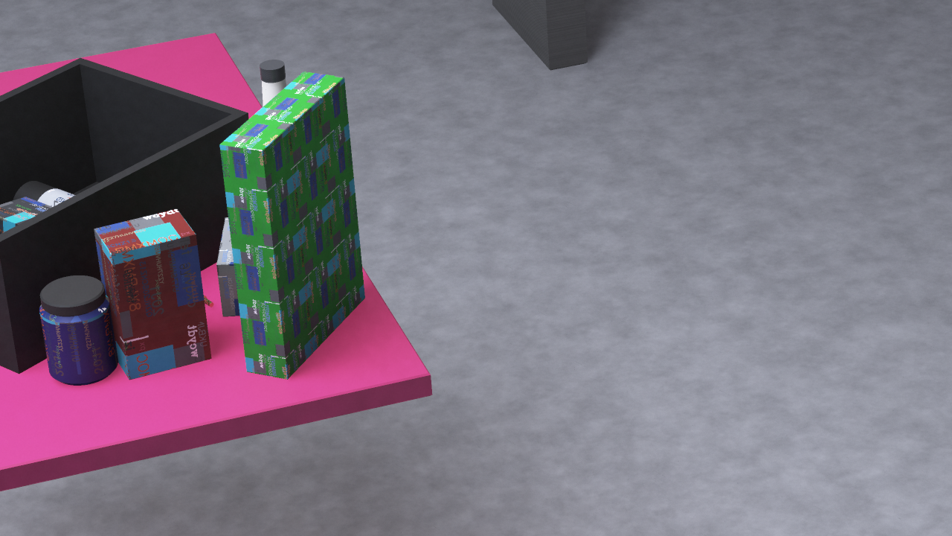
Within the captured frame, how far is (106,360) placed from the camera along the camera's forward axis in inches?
122.92

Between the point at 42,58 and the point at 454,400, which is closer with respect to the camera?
the point at 454,400

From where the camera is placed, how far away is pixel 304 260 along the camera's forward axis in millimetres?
3101

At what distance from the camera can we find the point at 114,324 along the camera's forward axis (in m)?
3.132

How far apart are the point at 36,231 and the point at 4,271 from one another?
59 millimetres

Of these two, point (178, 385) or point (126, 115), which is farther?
point (126, 115)

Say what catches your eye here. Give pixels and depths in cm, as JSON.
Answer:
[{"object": "box", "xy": [154, 292], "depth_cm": 309.3}]

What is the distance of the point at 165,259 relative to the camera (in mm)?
3081

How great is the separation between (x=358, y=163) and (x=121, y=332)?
2527 millimetres

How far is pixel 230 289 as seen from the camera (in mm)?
3227

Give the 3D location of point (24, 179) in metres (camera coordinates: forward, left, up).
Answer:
(3.477, 0.570, 0.111)

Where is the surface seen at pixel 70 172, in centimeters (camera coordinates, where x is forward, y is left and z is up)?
(353.5, 52.0, 12.3)

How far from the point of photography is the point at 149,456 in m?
3.034

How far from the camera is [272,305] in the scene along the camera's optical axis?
3066 mm

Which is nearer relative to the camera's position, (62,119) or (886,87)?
(62,119)

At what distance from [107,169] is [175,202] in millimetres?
298

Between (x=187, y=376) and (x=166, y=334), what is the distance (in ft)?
0.174

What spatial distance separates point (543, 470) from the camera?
4.555m
